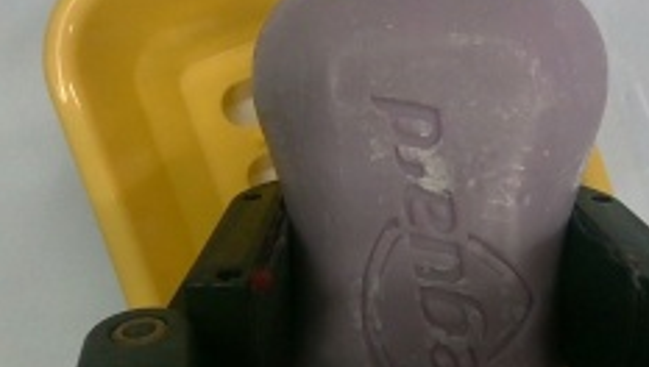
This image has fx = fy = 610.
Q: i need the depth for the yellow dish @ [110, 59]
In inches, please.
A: 4.8in
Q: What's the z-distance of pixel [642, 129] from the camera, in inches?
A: 5.4in
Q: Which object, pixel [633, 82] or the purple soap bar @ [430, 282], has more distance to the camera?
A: pixel [633, 82]
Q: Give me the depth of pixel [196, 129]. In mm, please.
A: 137mm
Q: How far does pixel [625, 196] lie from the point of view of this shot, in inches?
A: 5.4in
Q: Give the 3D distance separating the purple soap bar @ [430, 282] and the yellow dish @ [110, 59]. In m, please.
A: 0.085m
